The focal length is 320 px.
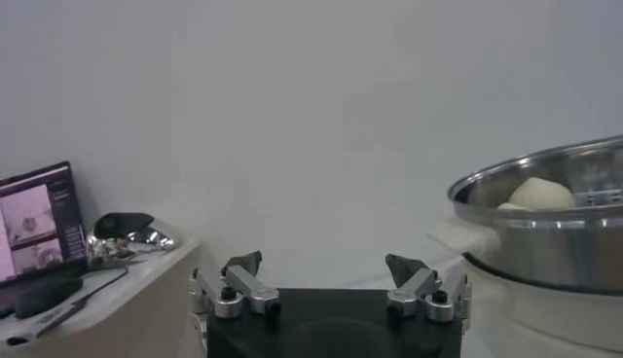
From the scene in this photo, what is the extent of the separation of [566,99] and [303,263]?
25.25 inches

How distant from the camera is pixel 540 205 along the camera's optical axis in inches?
16.55

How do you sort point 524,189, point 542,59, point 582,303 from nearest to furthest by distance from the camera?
1. point 582,303
2. point 524,189
3. point 542,59

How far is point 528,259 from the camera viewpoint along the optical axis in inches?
11.16

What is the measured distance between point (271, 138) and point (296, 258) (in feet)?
0.893

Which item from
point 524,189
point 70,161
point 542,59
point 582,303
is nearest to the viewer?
point 582,303

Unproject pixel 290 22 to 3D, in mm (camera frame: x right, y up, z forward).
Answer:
(-46, 326, 659)

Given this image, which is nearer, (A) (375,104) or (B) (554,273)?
(B) (554,273)

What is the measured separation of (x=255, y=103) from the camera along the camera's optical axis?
684 mm

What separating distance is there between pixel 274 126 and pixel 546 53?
568 mm

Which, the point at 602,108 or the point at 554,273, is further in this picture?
the point at 602,108

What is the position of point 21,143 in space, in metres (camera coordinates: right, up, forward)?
(-0.659, 0.084, 0.717)

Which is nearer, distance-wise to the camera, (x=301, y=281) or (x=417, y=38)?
(x=417, y=38)

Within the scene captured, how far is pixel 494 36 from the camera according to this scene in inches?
24.96

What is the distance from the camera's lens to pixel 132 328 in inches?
30.28

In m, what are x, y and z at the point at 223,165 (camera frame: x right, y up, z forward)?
(-0.197, 0.032, 0.704)

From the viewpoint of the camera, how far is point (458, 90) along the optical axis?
0.653 meters

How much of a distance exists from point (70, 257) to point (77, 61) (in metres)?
0.428

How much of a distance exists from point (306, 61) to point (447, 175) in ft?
1.253

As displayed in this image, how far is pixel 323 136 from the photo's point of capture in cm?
68.5

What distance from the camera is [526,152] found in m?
0.657

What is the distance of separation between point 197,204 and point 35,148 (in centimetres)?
39.0

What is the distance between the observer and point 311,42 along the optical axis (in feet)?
2.171
